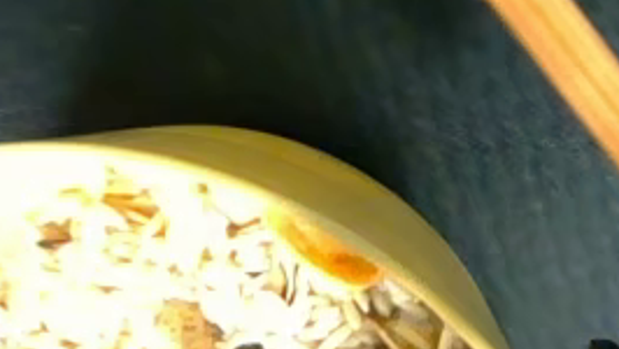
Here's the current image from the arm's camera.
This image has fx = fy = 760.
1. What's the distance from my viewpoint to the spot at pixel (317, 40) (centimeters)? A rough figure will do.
roughly 13 centimeters
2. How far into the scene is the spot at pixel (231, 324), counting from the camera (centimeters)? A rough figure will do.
roughly 13 centimeters
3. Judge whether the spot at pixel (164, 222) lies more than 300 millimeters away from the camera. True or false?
false
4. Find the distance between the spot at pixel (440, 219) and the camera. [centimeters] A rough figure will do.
roughly 13 centimeters
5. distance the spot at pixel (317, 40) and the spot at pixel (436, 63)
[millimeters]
roughly 20 millimeters
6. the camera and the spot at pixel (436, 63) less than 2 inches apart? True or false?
false
